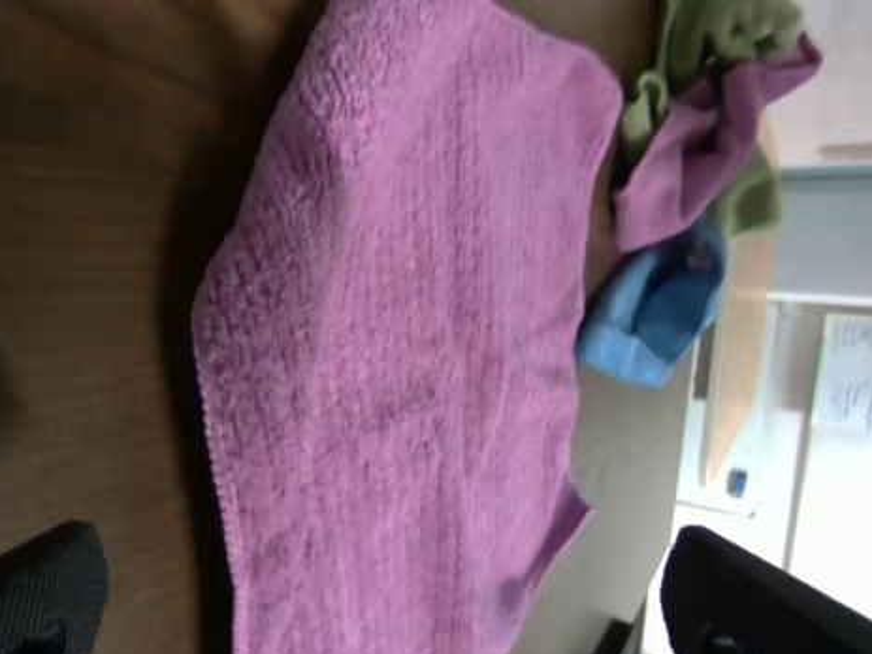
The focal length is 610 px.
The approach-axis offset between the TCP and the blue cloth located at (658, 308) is 36.1cm.
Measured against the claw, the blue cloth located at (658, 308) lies right.
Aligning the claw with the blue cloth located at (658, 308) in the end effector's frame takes 21.4cm right and 11.2cm down.
